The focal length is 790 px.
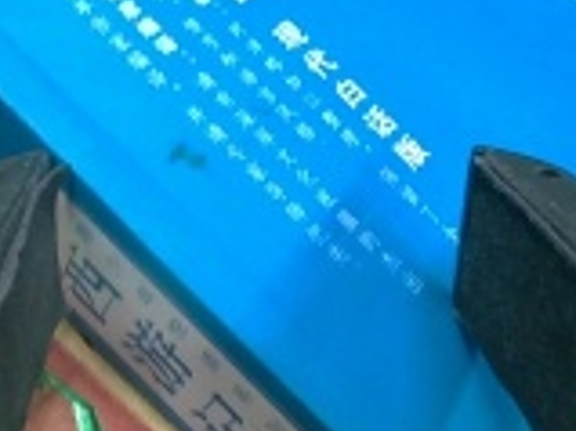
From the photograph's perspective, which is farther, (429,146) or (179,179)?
(429,146)

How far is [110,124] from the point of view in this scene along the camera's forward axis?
9.2 cm

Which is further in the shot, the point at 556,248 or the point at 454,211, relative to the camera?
the point at 454,211

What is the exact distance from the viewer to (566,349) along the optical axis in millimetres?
77

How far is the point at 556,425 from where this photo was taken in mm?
79

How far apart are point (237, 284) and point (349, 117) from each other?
0.033m

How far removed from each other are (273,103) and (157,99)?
0.016m

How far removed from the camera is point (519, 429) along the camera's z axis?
0.096m

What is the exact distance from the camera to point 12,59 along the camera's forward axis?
0.091m

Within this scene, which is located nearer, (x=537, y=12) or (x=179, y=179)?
(x=179, y=179)

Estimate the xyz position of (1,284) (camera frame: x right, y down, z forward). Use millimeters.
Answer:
(-26, 6, 70)

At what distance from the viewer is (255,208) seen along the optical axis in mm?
96

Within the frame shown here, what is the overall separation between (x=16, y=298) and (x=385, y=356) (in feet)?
0.143

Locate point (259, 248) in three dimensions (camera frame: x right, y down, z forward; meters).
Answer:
(-0.004, 0.004, 0.093)

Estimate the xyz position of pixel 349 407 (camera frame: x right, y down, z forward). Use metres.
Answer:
(0.006, 0.021, 0.089)

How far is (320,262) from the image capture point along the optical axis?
9.6cm

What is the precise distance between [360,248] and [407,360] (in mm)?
14

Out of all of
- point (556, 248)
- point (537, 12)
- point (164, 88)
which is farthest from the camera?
point (537, 12)

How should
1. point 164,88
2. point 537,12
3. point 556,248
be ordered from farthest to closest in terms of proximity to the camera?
1. point 537,12
2. point 164,88
3. point 556,248

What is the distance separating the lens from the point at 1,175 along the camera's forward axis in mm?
84

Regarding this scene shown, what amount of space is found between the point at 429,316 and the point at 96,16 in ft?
0.186

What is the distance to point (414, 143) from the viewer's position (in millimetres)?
114
